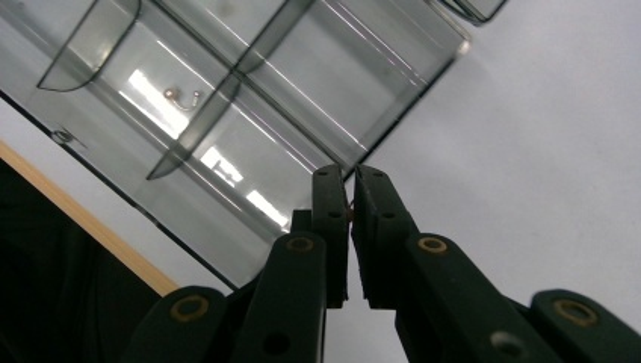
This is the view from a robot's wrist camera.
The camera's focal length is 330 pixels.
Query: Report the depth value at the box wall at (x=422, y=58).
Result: ~149 mm
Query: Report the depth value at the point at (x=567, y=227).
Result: ~158 mm
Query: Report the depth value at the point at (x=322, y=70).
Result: ~152 mm
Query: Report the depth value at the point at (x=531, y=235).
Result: ~160 mm
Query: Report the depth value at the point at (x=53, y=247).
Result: ~244 mm
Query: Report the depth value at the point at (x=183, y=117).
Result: ~158 mm
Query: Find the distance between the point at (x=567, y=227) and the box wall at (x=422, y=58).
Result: ~108 mm
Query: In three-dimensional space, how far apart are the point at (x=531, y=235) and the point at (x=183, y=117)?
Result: ~179 mm
